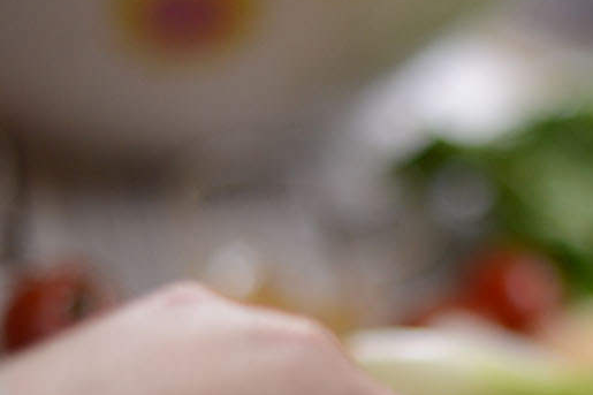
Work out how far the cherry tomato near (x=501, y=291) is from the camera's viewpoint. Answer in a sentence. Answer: The cherry tomato near (x=501, y=291) lies at roughly 31.3 inches from the camera.
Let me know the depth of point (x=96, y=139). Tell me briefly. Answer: The z-distance from the camera to point (x=96, y=139) is 31.3 inches.
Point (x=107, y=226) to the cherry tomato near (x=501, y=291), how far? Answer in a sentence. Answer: A string stretched from point (x=107, y=226) to the cherry tomato near (x=501, y=291) would measure 4.9 inches.
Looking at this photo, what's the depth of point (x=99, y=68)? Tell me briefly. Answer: The distance between the lens and point (x=99, y=68) is 29.9 inches.
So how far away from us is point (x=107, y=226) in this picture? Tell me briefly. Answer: The range from the camera to point (x=107, y=226) is 31.1 inches.
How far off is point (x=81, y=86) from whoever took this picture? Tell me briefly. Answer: The camera depth at point (x=81, y=86) is 30.1 inches.
